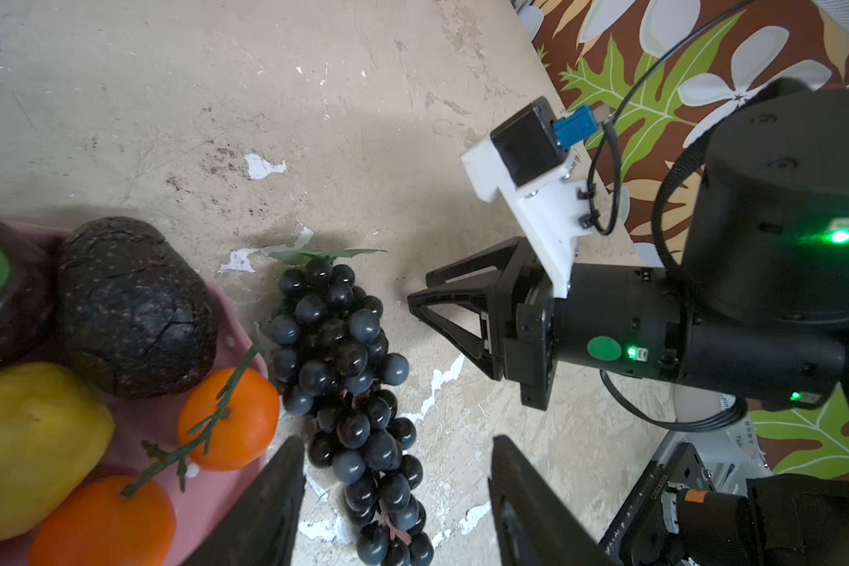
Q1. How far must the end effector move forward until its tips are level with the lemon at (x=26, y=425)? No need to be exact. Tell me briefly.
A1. The lemon at (x=26, y=425): 14 mm.

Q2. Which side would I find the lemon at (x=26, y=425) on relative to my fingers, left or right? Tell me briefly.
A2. Left for the lemon at (x=26, y=425).

